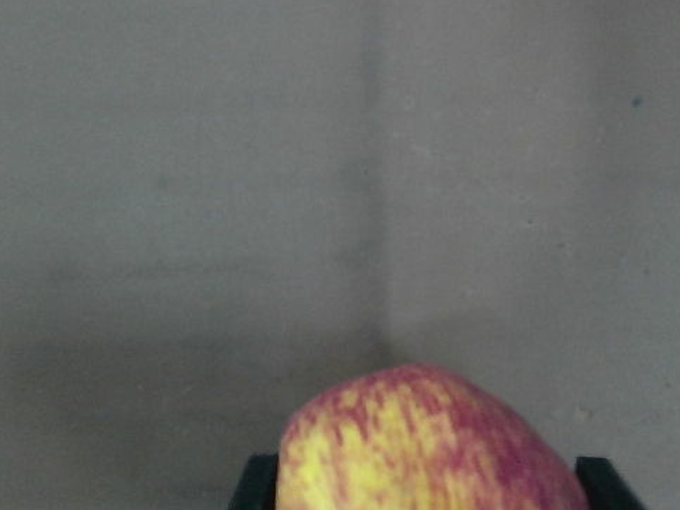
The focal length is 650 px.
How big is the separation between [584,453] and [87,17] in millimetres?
158

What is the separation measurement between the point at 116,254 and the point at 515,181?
96mm

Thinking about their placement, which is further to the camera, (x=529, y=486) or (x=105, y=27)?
(x=105, y=27)

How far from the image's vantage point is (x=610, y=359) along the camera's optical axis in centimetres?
15.8

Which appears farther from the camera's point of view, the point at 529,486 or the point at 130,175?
the point at 130,175

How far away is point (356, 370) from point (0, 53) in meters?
0.11

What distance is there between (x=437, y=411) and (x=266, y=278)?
5.3 cm

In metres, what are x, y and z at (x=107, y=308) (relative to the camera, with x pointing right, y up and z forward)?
(-0.055, -0.013, 0.156)

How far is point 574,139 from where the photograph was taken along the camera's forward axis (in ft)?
0.50

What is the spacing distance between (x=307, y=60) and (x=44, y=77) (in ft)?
0.20

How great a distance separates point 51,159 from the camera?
15.2 centimetres

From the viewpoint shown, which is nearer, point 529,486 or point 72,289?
point 529,486

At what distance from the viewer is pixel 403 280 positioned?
15.6 centimetres

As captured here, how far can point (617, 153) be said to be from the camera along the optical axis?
0.500ft

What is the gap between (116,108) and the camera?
151mm

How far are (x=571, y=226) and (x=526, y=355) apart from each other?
0.03 m

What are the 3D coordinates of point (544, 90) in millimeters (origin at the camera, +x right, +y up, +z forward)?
(48, 39, 151)

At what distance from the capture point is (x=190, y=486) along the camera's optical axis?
161 millimetres

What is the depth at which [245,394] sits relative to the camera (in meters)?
0.16

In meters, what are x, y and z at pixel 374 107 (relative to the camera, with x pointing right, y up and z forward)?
(0.008, 0.034, 0.151)

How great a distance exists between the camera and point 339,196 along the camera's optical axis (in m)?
0.15
